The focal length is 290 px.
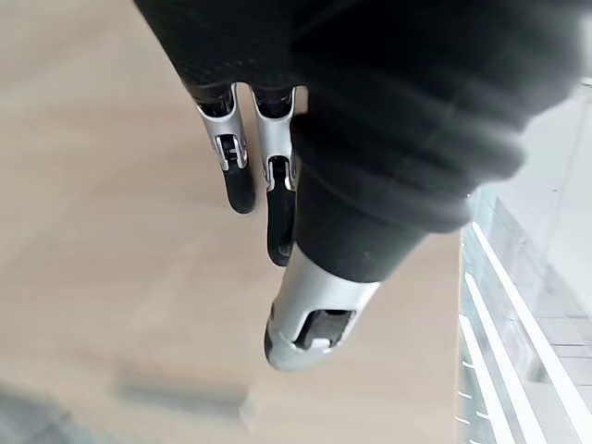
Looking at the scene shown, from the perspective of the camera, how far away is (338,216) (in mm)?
64

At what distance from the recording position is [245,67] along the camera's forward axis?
7.0cm

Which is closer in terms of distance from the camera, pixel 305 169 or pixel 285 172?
pixel 305 169

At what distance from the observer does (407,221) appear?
0.060 m

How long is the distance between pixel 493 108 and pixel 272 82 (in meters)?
0.049

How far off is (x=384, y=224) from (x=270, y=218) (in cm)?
10.8

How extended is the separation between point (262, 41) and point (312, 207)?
3.6 cm

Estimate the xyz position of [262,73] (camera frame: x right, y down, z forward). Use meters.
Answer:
(-0.009, -0.039, 0.069)

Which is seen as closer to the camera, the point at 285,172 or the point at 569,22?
the point at 569,22

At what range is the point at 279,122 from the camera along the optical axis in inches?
5.47

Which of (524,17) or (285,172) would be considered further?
(285,172)

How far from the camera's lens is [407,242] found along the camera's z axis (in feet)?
0.219

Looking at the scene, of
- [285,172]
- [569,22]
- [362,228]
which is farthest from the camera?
[285,172]

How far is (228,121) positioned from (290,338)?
0.108 m

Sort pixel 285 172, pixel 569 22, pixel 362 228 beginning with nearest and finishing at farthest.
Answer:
pixel 569 22
pixel 362 228
pixel 285 172

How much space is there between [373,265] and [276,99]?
3.65 inches

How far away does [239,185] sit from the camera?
0.176 meters

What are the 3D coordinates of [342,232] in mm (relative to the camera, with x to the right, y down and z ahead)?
(9, -1, 65)

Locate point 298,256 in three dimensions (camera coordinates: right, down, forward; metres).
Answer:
(-0.001, 0.005, 0.078)

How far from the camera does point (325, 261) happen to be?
2.82 inches

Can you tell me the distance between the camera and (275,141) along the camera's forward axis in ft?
0.472

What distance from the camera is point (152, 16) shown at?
2.50 inches
